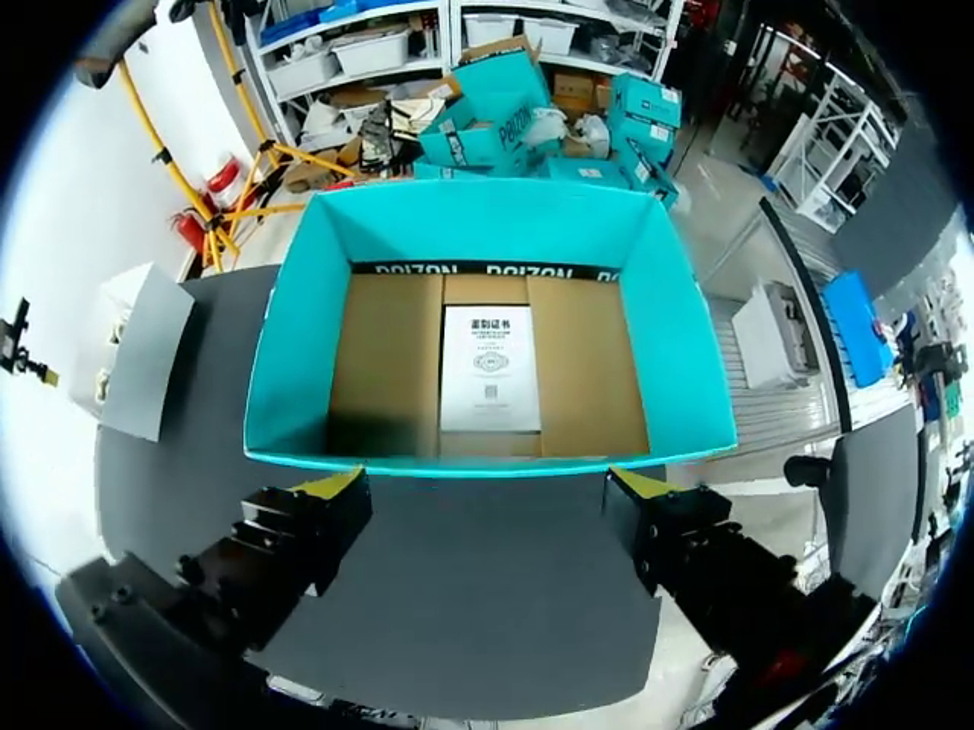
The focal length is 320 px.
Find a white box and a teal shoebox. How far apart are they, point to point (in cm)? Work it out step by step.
White box: pixel (489, 388), depth: about 37.4 cm
Teal shoebox: pixel (644, 174), depth: about 117.0 cm
Gap in the image plane: about 115.2 cm
Depth gap = 117.0 - 37.4 = 79.6 cm
Distance = sqrt(gap in the image plane^2 + depth gap^2) = sqrt(115.2^2 + 79.6^2) = 140.0 cm
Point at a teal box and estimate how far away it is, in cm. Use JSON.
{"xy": [509, 221], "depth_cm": 34.6}
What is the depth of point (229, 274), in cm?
44.2
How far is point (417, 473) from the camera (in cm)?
19.3
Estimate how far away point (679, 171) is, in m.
1.70
